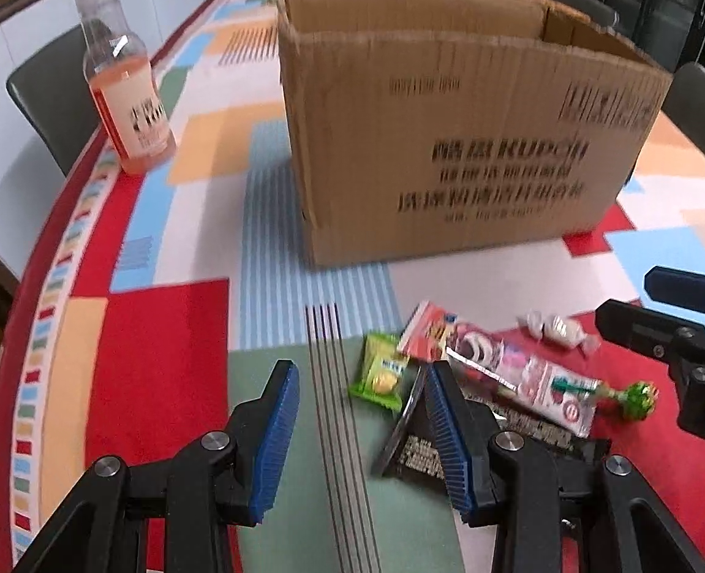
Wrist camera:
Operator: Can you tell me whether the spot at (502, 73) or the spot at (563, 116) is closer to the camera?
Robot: spot at (502, 73)
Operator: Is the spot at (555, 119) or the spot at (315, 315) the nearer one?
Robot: spot at (555, 119)
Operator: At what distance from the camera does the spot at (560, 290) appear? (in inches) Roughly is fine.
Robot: 9
